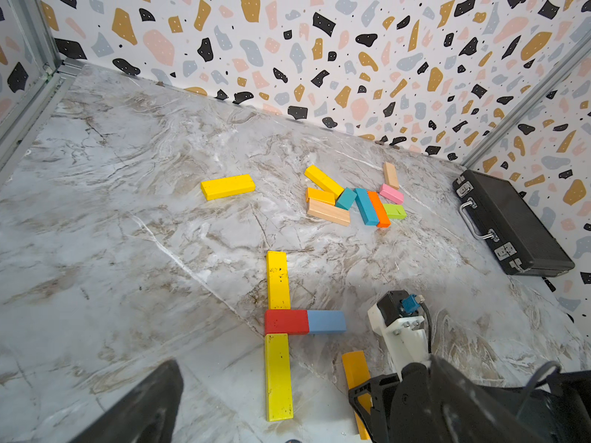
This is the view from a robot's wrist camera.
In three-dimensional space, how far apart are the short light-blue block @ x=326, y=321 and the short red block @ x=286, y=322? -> ~6.1 cm
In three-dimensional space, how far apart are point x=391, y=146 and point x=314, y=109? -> ~29.7 cm
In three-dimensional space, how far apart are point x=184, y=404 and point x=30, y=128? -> ~45.5 cm
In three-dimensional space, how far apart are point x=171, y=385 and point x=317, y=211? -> ~41.0 cm
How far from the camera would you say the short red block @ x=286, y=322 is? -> It's 33.5 cm away.
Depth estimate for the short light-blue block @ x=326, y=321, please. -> Looks like 35.5 cm.
